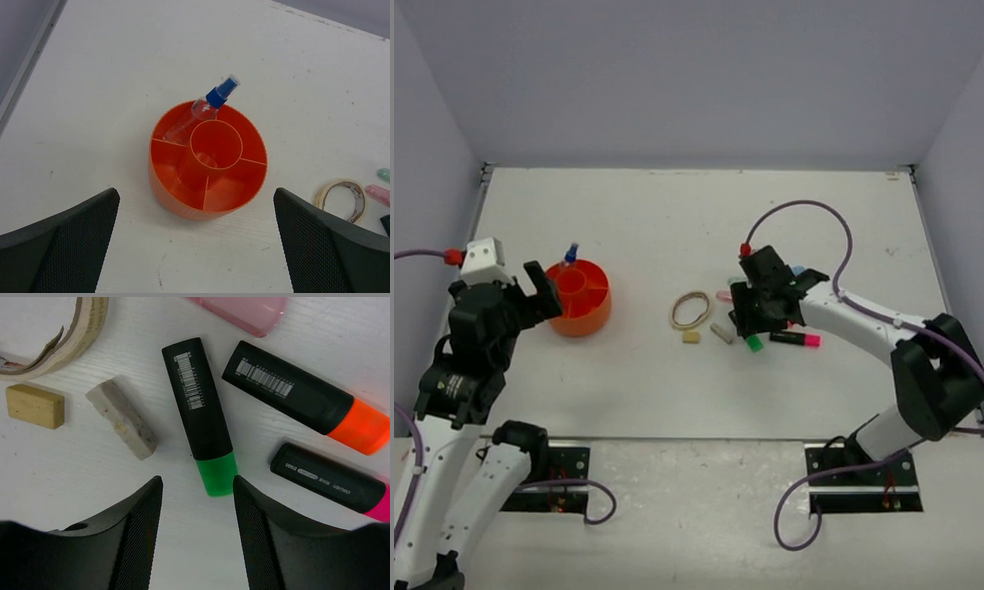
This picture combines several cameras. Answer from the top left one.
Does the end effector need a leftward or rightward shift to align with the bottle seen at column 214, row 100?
Right

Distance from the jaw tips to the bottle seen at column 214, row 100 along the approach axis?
~18.1 cm

